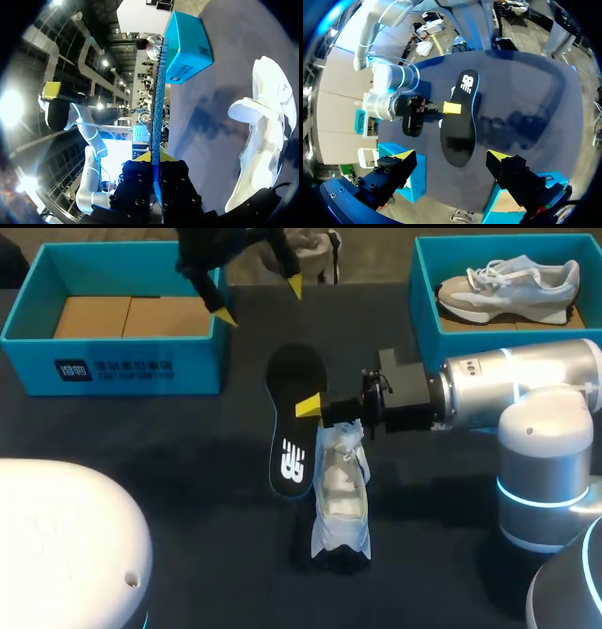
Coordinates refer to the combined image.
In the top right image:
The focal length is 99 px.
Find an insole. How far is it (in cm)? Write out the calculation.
Location: (460, 121)
Endpoints: (442, 117), (473, 118)
Size in the image = sqrt((473 - 442)^2 + (118 - 117)^2) = 31 px
Physical size ≈ 7.5 cm
Distance = focal length * physical size / size in the image = 99 * 7.5 / 31 = 24.0 cm
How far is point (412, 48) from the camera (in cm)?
200.1
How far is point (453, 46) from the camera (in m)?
1.050
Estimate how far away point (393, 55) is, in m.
1.735
